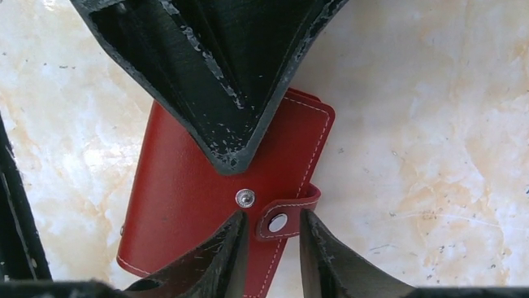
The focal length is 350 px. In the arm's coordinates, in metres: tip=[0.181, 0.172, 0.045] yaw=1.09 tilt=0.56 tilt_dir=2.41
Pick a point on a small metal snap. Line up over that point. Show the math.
Small metal snap: at (245, 197)
Where the gripper would land: (272, 212)
Offset right in the image ≈ -0.011 m
Offset up in the image ≈ 0.003 m
Image right, in the arm's axes = (cos(yaw), sin(yaw)) = (cos(1.09), sin(1.09)) = (0.462, 0.887)
Image up, in the arm's axes = (-sin(yaw), cos(yaw)) = (-0.887, 0.462)
Move = offset right × image right + offset up × image up = -0.011 × (0.462, 0.887) + 0.003 × (-0.887, 0.462) = (-0.008, -0.008) m
Target = tip + move = (0.181, 0.172) + (-0.008, -0.008) = (0.173, 0.164) m
Length of the move = √((-0.008)² + (-0.008)²) = 0.011 m
Lined up already (within 0.02 m)? 0.011 < 0.02, so yes
